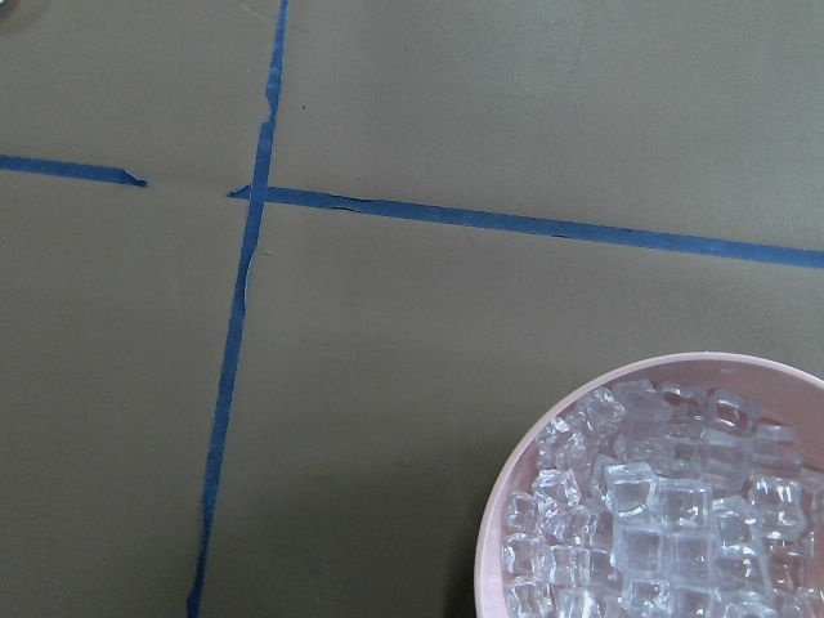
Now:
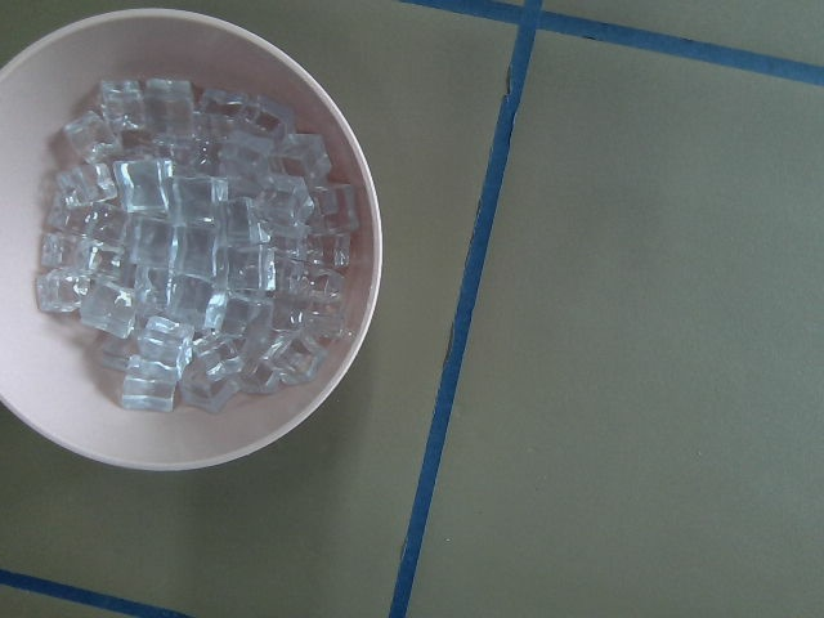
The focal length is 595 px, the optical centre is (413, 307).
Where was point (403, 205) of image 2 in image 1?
out of view
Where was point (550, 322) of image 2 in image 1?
out of view
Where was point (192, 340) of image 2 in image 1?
out of view
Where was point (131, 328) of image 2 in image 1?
out of view
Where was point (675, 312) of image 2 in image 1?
out of view
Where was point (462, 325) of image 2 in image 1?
out of view
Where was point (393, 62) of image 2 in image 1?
[803, 326]
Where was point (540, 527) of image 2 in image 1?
out of view
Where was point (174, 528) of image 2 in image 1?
out of view
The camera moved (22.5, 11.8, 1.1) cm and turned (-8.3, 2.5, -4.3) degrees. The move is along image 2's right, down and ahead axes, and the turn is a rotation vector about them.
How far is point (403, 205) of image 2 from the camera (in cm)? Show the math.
Same point in image 1: out of view, so can't triangulate
Depth: about 35.1 cm
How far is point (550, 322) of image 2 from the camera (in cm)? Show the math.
Same point in image 1: out of view, so can't triangulate
Depth: about 35.2 cm
